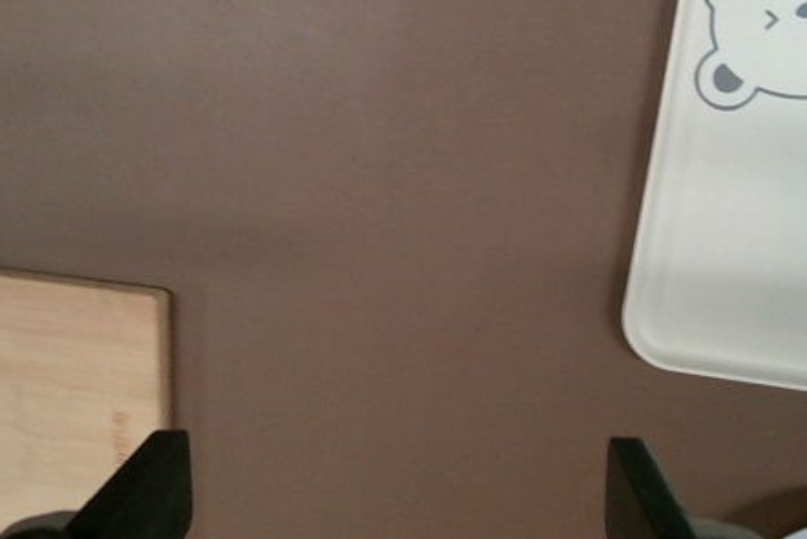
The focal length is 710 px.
How far into the scene is the board near (10, 388), counting from the camera?
Answer:
Approximately 0.474 m.
How far should you strafe to line up with the board near (10, 388)?
Answer:
0.284 m left.
